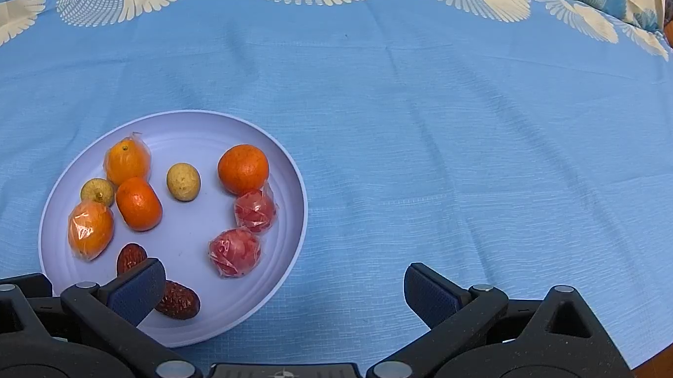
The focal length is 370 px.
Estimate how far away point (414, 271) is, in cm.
12.4
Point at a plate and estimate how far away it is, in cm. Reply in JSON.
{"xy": [193, 137], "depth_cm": 30.6}
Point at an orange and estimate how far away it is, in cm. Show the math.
Position in the image: (243, 168)
Endpoints: (218, 176), (267, 161)
Span in the image = √((267 - 218)² + (176 - 161)²) = 51 px
True span ≈ 3.8 cm
Distance = focal length · true span / span in the image = 370 · 3.8 / 51 = 27.6 cm
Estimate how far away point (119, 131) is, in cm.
29.6
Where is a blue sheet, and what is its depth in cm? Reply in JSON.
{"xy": [516, 157], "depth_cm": 30.4}
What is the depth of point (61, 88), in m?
0.374
